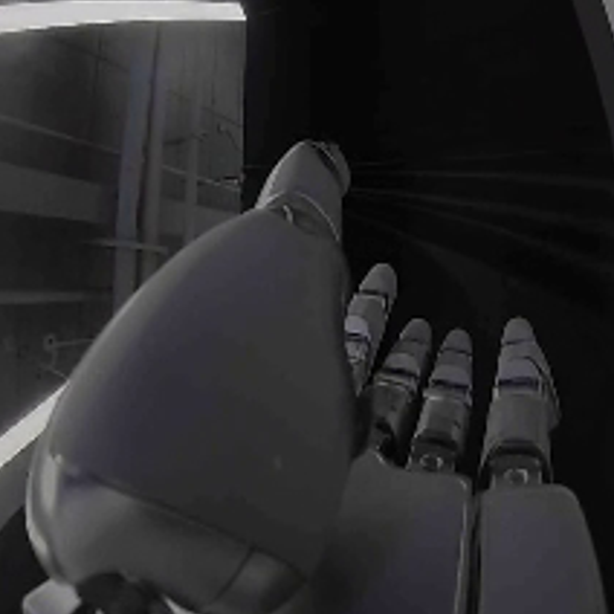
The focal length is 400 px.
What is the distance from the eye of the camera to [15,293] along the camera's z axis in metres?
1.901

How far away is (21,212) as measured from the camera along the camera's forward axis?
1.843 m

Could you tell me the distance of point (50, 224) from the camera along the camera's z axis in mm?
2038

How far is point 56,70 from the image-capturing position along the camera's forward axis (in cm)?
183.1

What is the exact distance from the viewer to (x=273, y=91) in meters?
1.534

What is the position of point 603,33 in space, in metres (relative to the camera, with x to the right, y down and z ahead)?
(0.256, -0.165, 0.244)

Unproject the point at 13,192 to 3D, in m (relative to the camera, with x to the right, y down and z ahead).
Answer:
(-1.627, -0.440, 1.762)

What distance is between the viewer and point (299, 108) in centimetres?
148.1

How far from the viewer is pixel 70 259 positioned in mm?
2226

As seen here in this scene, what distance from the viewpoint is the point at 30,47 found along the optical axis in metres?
1.635

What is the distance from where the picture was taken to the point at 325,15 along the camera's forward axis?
1322 millimetres
